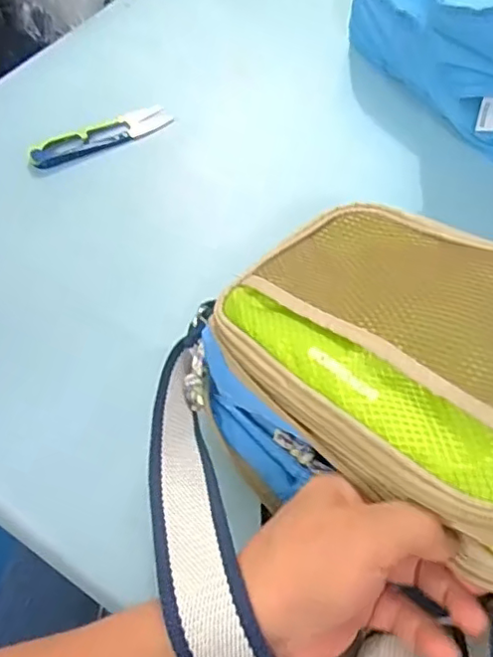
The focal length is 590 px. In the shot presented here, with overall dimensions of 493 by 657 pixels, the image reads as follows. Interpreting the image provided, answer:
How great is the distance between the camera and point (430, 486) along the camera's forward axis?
23.9cm

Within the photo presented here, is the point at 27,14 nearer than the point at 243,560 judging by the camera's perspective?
No

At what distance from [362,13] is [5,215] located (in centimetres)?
35.9

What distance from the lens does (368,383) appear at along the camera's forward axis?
10.27 inches

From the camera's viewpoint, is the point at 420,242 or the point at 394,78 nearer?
the point at 420,242

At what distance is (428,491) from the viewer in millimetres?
239

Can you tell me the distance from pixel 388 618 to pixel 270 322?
0.146m

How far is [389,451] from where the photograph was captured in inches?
9.77

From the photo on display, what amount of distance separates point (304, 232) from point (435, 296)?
9.3cm

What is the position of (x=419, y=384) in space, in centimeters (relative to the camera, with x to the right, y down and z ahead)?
(7.3, 2.3, 25.0)

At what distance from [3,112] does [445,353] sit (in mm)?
381

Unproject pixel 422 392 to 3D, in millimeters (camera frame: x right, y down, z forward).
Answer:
(74, 27, 249)

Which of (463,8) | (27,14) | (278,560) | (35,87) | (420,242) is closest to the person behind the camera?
(278,560)

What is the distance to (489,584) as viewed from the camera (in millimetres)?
242

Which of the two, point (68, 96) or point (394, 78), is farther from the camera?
point (394, 78)

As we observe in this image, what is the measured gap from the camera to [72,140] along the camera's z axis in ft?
1.553

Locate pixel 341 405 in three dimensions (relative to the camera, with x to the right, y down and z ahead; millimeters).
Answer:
(42, 34, 263)

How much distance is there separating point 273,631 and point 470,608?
86mm

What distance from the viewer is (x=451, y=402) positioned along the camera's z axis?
9.56 inches

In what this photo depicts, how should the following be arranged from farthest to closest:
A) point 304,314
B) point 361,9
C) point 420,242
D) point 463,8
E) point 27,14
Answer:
1. point 27,14
2. point 361,9
3. point 463,8
4. point 420,242
5. point 304,314

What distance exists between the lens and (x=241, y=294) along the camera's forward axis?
0.325m

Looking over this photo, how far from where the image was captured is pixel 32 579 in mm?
487
